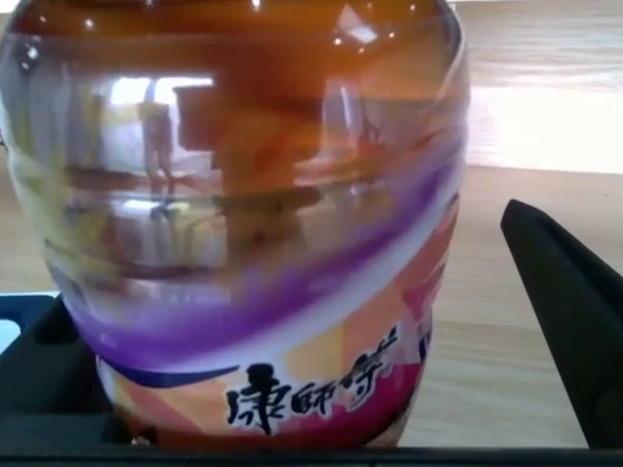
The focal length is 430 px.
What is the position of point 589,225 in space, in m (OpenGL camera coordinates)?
(0.199, 0.006, -0.302)

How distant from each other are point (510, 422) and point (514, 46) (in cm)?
30.5

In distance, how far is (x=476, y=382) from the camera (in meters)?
0.206

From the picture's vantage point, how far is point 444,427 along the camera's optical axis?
189mm

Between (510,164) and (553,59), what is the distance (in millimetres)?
98

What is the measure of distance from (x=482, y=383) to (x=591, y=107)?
296 millimetres

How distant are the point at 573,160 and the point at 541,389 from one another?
0.921 ft

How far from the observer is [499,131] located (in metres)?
0.397

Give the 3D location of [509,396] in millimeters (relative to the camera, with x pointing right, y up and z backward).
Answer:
(93, -77, -199)

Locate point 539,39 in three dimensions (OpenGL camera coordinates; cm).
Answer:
(18.8, 16.0, -34.8)

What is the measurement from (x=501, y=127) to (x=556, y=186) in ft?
0.259

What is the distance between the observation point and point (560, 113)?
37.9 cm

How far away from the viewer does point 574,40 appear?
1.126 feet

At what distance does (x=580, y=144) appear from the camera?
390 millimetres

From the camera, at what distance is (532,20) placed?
34.0cm

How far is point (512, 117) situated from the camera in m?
0.388

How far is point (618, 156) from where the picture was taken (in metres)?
0.387

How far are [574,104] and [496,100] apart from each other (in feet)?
0.215
